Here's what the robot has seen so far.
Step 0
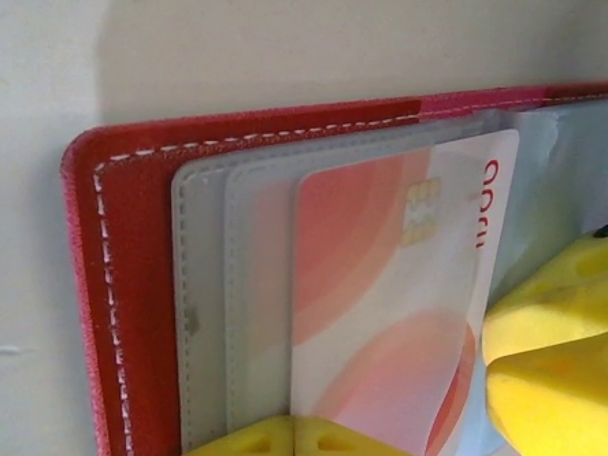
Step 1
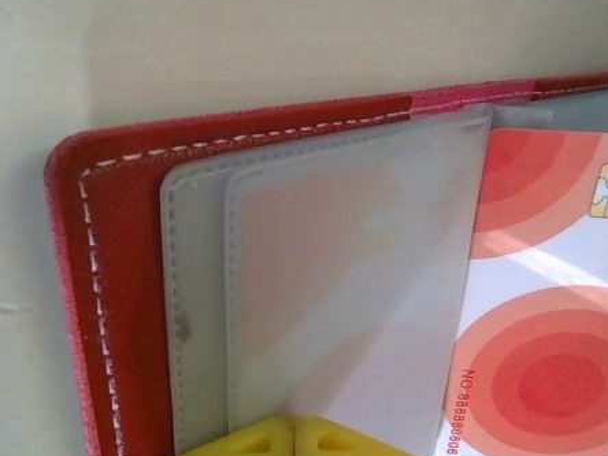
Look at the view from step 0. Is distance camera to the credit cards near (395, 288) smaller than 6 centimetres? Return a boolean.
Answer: false
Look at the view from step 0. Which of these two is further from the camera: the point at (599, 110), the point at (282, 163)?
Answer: the point at (599, 110)
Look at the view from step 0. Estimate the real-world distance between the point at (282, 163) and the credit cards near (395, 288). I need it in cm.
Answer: about 3.6 centimetres
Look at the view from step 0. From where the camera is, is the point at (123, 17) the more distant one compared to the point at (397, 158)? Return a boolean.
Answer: false
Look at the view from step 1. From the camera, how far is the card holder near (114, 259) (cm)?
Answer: about 6.1 centimetres
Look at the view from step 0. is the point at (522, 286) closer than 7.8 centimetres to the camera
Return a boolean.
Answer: false
